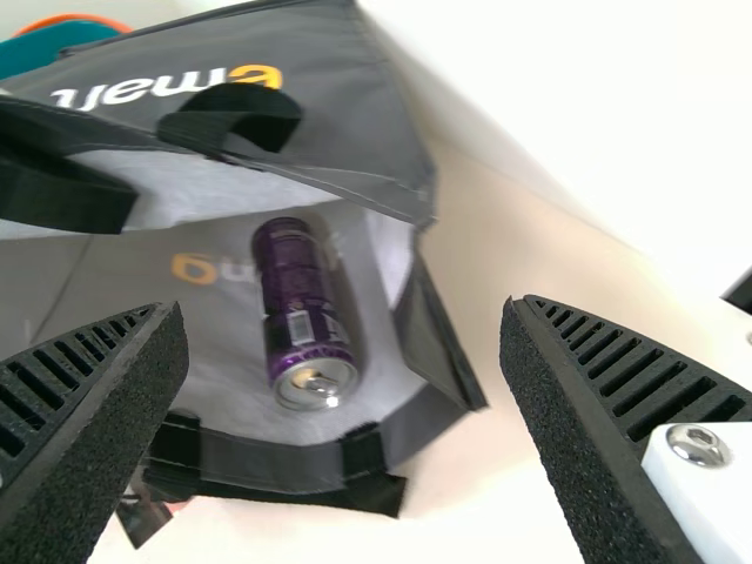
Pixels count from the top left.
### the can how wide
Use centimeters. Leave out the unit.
4.7

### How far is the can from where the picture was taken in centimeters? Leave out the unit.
28.3

